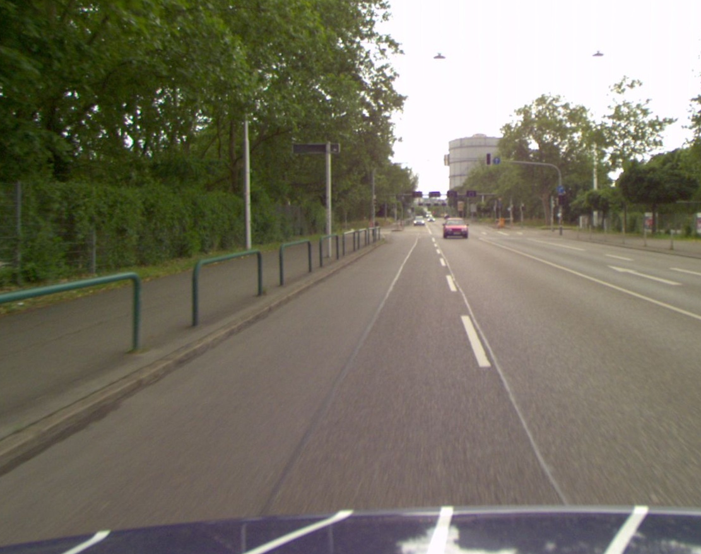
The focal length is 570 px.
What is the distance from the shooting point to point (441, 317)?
31.1ft

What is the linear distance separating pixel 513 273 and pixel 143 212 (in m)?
10.1

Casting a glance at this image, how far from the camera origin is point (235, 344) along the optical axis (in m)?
8.48

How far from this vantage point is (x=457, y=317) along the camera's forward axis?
9.39 meters

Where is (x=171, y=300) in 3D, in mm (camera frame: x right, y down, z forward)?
(-3267, 396, 11741)

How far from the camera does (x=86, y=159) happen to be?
1918 centimetres

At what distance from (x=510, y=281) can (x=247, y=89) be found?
7.90 m

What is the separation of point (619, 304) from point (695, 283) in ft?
14.0

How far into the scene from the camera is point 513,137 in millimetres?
66575

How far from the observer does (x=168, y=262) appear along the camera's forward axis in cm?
1853

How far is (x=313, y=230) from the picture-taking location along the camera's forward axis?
4130 cm

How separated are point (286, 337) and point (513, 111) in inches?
2642

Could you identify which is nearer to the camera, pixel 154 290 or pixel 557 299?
pixel 557 299

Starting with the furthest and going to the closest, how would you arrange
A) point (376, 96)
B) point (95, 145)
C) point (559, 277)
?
point (376, 96)
point (95, 145)
point (559, 277)

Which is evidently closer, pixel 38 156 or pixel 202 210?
pixel 38 156

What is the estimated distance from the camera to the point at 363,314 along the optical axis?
1015 cm

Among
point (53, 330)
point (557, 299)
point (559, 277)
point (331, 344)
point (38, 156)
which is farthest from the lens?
point (559, 277)

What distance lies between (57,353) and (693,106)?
26206mm

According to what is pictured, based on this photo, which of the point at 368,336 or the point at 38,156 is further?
the point at 38,156

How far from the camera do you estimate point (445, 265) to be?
18179 mm

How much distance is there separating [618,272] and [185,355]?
12.5 m

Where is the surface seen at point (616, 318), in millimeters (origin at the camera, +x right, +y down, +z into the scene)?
(4283, 682, 8743)

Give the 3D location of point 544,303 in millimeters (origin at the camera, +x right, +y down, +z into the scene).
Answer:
(3665, 508, 10380)
